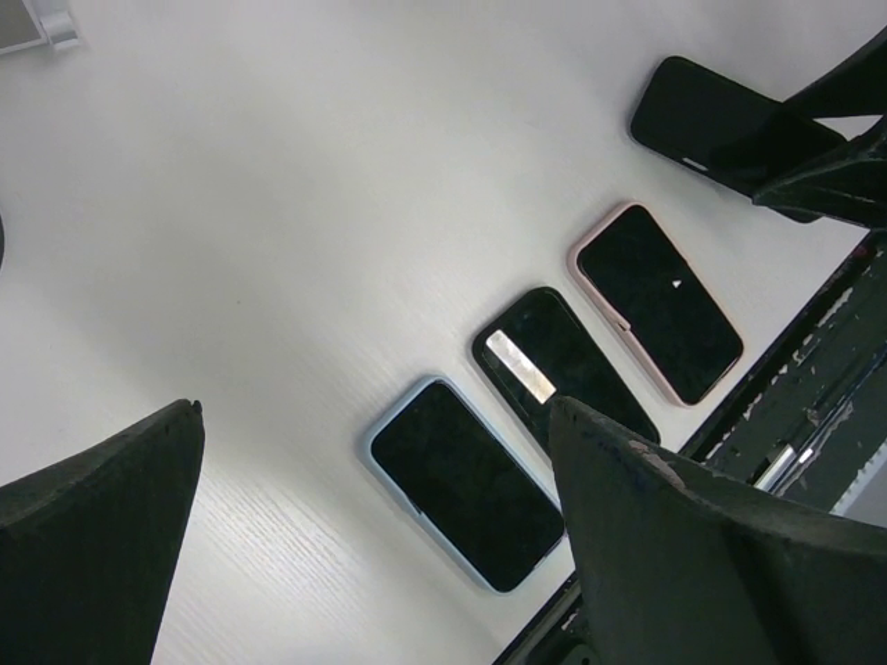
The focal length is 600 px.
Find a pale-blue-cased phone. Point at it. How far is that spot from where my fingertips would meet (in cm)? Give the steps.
Where the fingertips would meet: pixel (372, 409), depth ≈ 14.9 cm
Pale-blue-cased phone: pixel (463, 485), depth ≈ 39.5 cm
Ahead = object depth - fingertip depth = 39.5 - 14.9 = 24.6 cm
Right of the fingertips ≈ 5.7 cm
Down from the fingertips ≈ 8.1 cm
Total distance = √(ahead² + right² + down²) = √(24.6² + 5.7² + 8.1²) = 26.5 cm
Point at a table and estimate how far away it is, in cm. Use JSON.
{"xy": [269, 166], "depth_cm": 38.0}
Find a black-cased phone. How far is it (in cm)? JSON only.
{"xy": [560, 367], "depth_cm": 41.5}
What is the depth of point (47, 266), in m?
0.351
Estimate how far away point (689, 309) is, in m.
0.438
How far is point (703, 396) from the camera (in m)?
0.440
